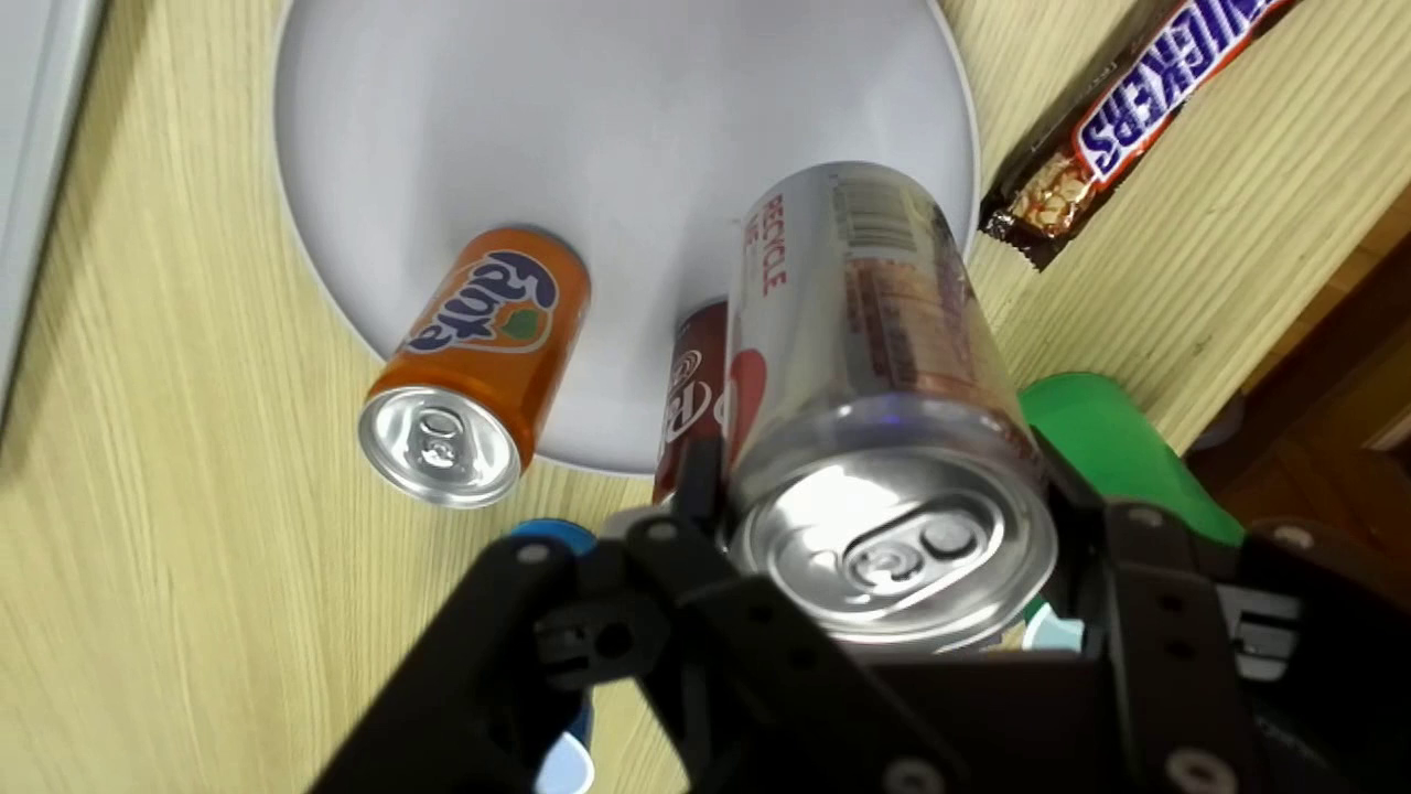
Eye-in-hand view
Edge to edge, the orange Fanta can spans 5.4 centimetres.
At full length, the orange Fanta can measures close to 11.5 centimetres.
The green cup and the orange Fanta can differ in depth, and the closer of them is the orange Fanta can.
